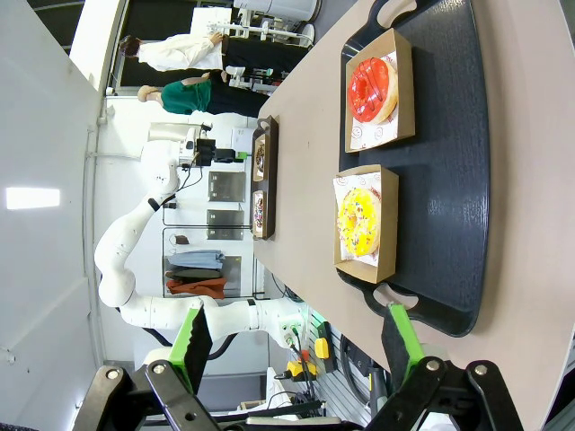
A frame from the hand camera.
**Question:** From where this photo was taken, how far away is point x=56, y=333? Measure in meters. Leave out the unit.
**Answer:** 2.457

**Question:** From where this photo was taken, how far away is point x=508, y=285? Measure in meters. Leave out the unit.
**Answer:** 0.235

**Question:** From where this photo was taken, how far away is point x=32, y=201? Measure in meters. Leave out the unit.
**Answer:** 2.173

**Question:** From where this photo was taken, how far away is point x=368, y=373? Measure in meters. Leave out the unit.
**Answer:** 0.680

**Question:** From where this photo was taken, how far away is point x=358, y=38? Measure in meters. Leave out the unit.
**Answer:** 0.446

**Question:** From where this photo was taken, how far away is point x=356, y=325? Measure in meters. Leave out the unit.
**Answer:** 0.489

